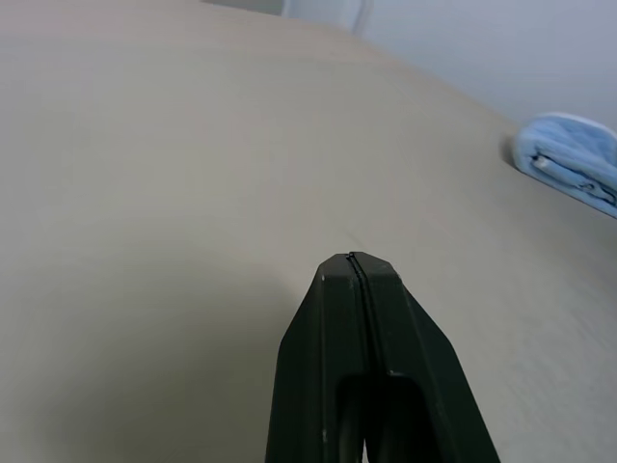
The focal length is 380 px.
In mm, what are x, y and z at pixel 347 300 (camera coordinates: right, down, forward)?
(7, 12, 69)

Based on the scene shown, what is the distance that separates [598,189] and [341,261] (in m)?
0.417

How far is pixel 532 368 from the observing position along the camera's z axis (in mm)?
169

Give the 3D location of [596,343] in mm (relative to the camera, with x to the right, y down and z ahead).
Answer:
(154, 59, 201)

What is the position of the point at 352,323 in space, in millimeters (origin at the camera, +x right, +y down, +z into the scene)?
(7, 15, 65)

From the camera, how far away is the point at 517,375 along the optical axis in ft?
0.532

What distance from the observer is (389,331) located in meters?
0.064

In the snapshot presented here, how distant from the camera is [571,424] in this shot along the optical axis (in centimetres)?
15.1

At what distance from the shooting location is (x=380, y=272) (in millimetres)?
76

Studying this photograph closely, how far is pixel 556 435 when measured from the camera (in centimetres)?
14.4

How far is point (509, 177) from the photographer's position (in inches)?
15.03

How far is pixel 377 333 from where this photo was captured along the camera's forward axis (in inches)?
2.49

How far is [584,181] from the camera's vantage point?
38.4 centimetres
